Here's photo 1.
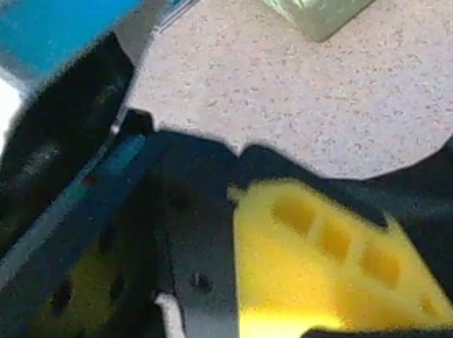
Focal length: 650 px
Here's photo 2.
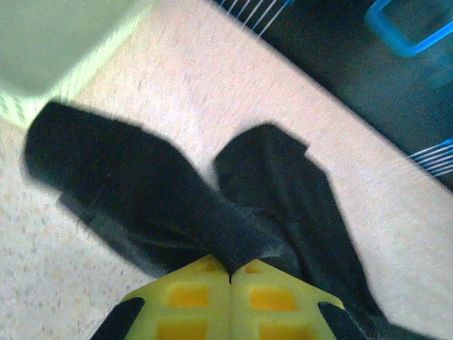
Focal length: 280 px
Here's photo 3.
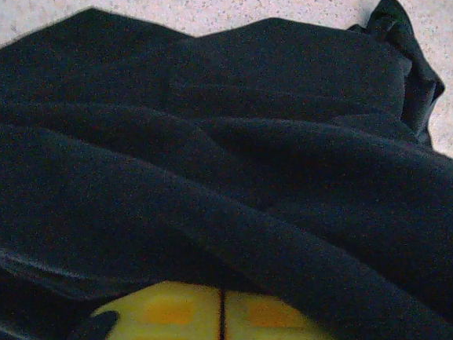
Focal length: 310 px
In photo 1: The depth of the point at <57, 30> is 8.0 centimetres.
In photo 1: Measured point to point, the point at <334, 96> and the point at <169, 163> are 39.1 centimetres apart.
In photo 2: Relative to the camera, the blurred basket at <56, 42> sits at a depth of 31.1 centimetres.
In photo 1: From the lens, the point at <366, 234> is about 14.5 centimetres away.
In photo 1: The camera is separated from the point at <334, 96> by 51.9 centimetres.
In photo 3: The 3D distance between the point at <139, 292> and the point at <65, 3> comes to 23.7 centimetres.
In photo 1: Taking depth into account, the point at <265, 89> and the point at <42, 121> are 46.3 centimetres apart.
